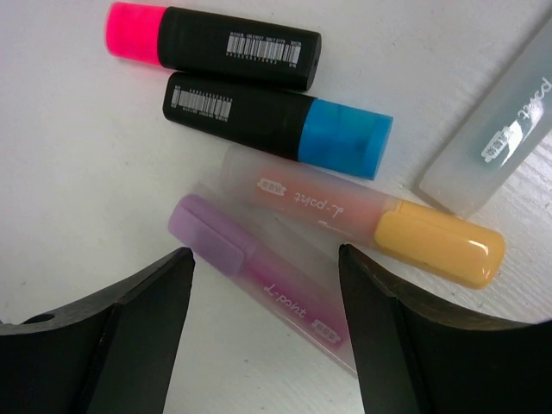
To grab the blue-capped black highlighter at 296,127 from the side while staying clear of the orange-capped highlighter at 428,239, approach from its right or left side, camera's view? left
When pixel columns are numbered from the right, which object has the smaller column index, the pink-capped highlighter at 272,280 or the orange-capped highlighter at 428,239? the orange-capped highlighter
